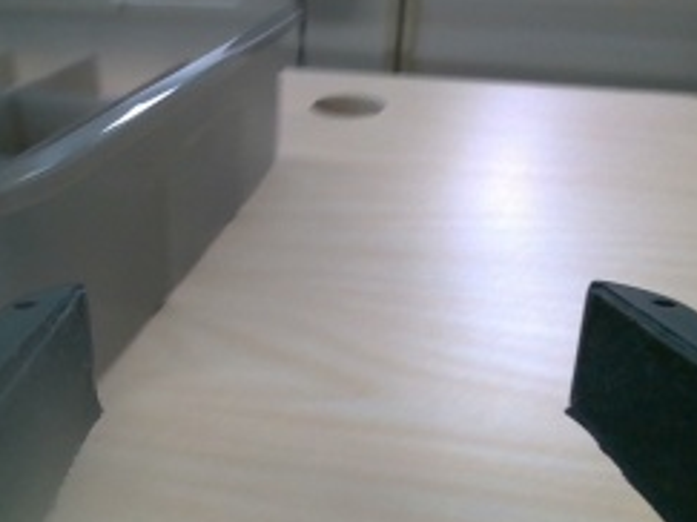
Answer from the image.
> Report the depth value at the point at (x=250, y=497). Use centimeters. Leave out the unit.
15.3
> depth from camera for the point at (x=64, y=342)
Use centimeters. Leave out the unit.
8.4
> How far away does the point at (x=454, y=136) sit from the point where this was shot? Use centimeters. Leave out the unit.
39.1
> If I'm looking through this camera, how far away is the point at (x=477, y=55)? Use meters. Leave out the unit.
1.264
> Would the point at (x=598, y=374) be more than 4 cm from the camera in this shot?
Yep
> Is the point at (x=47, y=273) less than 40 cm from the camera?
Yep
